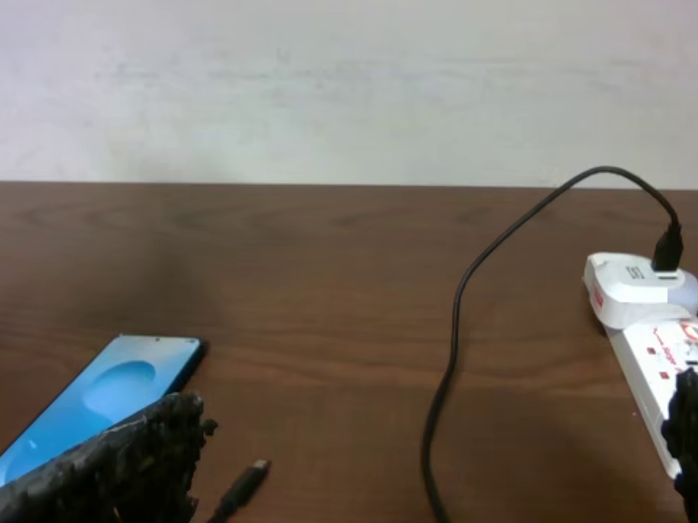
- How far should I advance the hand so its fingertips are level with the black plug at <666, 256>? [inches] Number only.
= 8.6
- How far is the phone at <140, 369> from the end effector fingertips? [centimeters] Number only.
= 30.4
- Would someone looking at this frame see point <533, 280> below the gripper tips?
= no
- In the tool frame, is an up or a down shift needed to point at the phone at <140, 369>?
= down
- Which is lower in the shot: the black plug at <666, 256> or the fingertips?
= the fingertips
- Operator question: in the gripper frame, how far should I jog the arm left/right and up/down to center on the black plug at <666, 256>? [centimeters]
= right by 16.6 and down by 5.9
